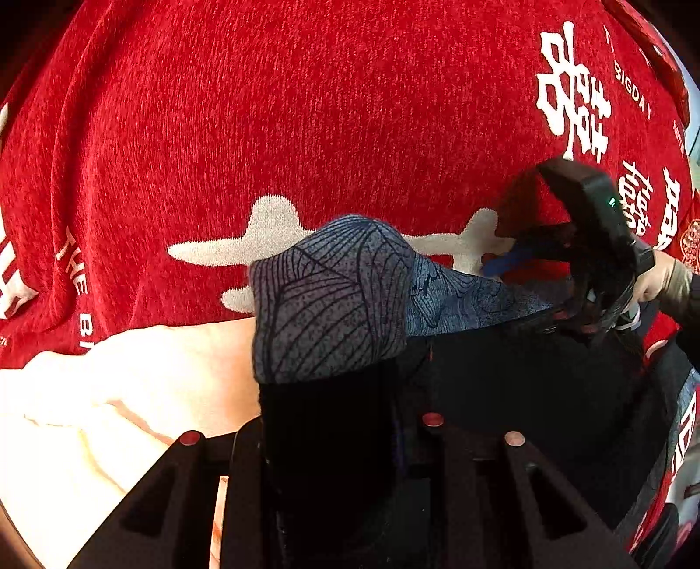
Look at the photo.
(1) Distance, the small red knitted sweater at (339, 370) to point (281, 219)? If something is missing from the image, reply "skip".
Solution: skip
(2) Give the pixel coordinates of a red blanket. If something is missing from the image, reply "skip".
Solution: (306, 110)
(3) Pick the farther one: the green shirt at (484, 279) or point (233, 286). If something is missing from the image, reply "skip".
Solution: skip
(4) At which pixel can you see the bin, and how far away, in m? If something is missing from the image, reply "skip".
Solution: skip
